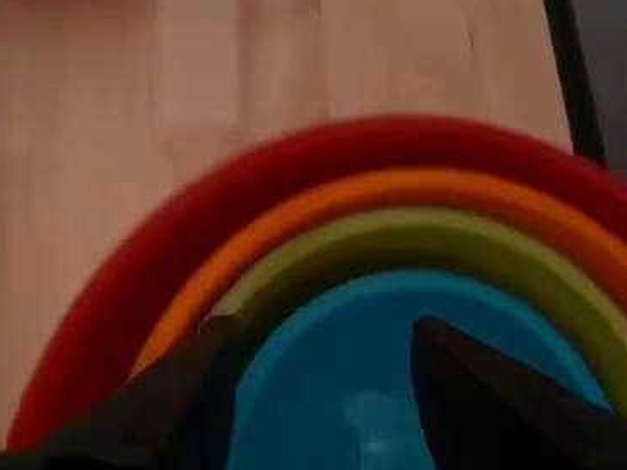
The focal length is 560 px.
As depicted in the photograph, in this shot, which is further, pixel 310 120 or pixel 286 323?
pixel 310 120

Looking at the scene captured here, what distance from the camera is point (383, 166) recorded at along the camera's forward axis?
0.202 meters

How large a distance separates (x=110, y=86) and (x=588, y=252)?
241 millimetres

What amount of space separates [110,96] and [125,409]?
257 mm

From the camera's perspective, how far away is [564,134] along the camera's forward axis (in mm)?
345

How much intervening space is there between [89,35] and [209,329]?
258 mm

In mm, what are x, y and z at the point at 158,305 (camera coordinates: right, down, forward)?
(-52, 24, 183)

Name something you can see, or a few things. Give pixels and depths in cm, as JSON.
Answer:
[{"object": "blue bowl", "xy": [368, 399], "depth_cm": 22.2}]

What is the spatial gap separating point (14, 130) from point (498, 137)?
0.229 metres

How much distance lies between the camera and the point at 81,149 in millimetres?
277

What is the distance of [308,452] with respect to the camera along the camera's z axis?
20.9cm

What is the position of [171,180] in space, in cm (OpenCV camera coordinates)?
(-7.3, -2.8, 28.2)

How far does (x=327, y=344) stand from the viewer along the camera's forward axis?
20.5cm

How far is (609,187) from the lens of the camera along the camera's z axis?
0.211m

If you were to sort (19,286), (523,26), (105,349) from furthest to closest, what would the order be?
(523,26) → (19,286) → (105,349)

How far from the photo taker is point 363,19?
0.337m

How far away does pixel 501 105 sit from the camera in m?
0.340
